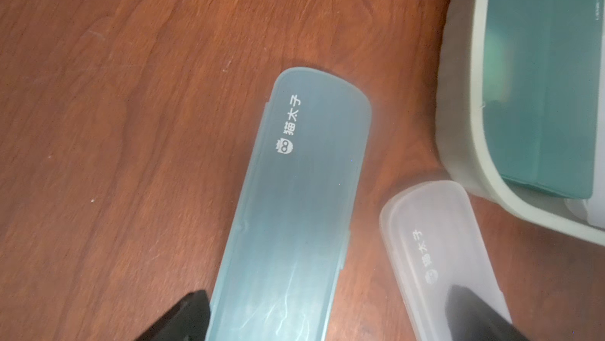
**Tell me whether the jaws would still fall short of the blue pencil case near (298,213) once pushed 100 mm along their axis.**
no

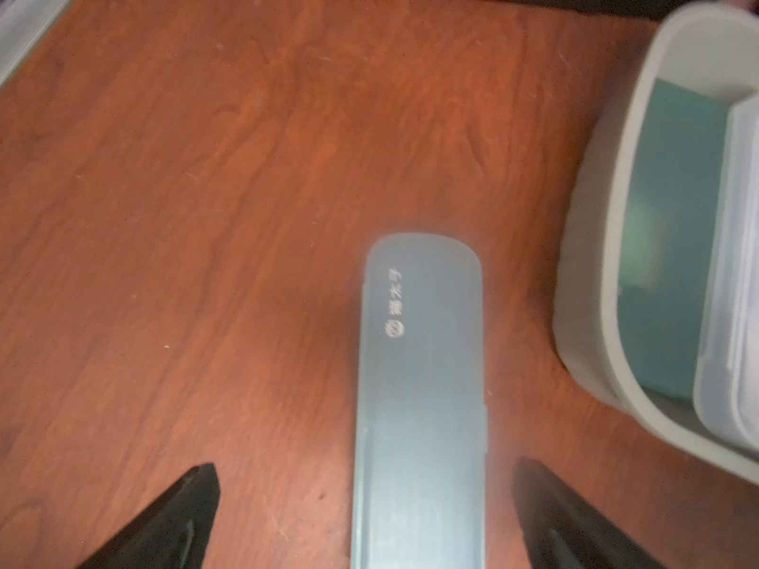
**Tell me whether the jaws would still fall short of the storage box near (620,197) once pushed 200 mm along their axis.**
no

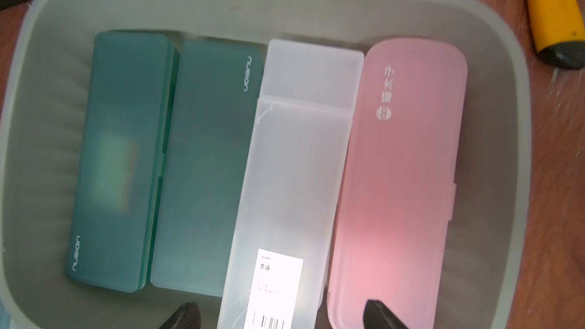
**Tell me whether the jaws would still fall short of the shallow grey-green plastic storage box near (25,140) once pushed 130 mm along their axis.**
no

